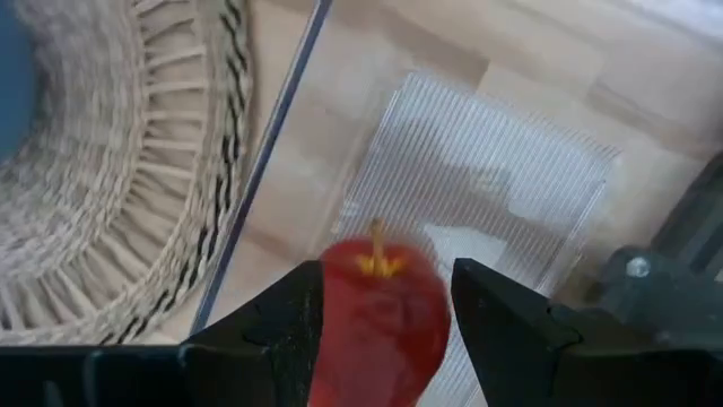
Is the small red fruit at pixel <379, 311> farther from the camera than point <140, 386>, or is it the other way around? the small red fruit at pixel <379, 311>
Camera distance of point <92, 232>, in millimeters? 225 millimeters
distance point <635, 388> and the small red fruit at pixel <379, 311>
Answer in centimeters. 9.8 centimeters
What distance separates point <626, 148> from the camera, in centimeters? 18.0 centimeters
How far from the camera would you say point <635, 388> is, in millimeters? 45 millimeters
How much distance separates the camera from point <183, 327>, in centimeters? 22.9 centimeters
